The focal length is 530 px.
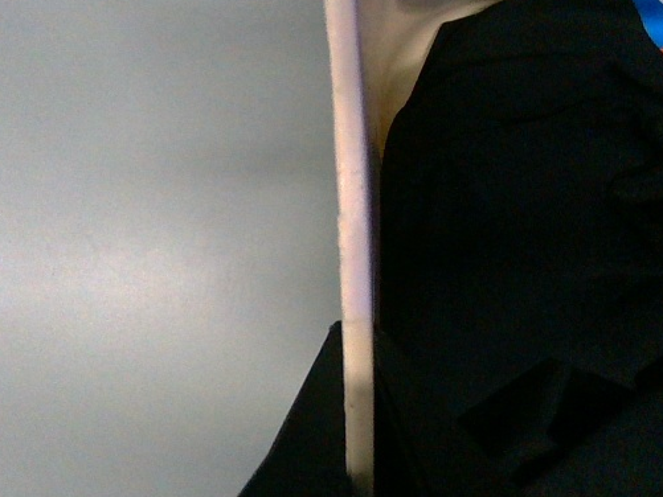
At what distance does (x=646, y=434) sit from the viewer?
0.762ft

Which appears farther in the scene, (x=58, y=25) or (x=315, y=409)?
(x=58, y=25)

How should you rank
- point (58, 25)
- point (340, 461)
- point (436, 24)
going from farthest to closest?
point (58, 25), point (436, 24), point (340, 461)

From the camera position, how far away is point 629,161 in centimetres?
25.0

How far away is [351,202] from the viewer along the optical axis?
0.08 meters

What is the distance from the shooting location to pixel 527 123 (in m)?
0.25

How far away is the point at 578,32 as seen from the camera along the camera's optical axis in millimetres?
247

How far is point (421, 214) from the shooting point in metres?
0.25

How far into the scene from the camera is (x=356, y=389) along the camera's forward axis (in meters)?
0.08

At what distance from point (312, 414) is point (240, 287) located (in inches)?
10.81

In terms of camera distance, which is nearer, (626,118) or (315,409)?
(315,409)

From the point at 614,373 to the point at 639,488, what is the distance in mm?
47

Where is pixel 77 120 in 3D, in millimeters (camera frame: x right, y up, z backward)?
(-166, 84, -333)

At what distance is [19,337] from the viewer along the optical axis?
0.35 m

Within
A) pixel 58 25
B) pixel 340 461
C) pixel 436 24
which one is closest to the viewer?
pixel 340 461

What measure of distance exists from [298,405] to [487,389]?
18.2 centimetres

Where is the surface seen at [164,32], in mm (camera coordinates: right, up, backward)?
(-106, 137, -326)

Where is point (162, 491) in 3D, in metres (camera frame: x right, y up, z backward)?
(-0.117, -0.168, -0.358)

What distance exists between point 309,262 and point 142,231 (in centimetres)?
11.1

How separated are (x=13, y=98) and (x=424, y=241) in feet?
0.93

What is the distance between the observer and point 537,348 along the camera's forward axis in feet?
0.78

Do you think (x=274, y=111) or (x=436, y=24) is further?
(x=274, y=111)

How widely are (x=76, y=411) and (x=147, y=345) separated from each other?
0.234 ft
